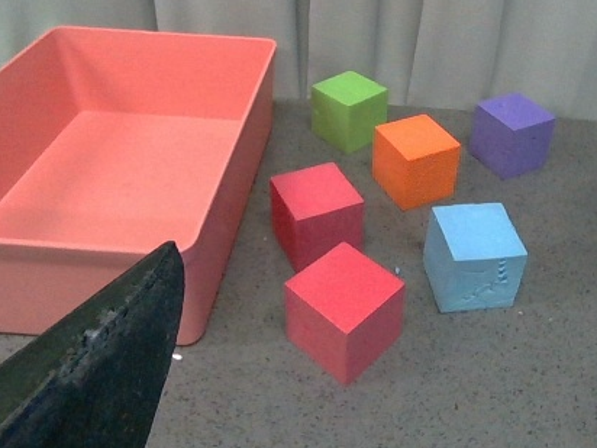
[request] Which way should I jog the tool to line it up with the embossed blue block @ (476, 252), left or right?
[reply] Right
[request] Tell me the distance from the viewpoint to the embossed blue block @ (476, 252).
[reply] About 425 mm
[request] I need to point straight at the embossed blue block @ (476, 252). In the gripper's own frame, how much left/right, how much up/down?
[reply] 70 mm to the right / 205 mm down
